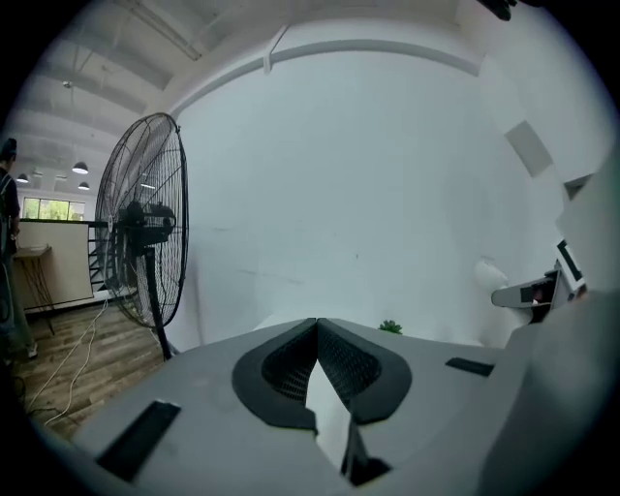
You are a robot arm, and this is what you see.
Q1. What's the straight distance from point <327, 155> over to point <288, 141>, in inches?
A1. I get 6.8 in.

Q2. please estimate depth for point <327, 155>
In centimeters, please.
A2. 43.8 cm from the camera.

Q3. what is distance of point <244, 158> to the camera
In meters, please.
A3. It's roughly 0.525 m from the lens.

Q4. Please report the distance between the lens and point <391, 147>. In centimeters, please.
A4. I'd estimate 38.4 cm.

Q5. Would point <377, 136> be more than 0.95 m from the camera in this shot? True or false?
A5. False.

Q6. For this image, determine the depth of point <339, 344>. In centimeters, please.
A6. Estimated at 7.9 cm.

